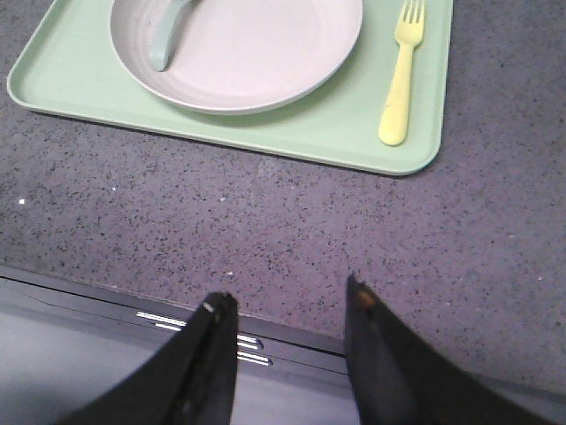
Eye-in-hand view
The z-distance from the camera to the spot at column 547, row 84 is 37.8 cm.
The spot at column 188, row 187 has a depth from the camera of 34.9 cm.
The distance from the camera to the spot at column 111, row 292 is 32.0 cm.
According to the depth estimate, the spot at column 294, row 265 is 31.8 cm from the camera.
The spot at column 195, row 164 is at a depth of 35.9 cm.
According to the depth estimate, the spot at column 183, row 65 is 40.0 cm from the camera.
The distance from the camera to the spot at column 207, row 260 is 32.3 cm.
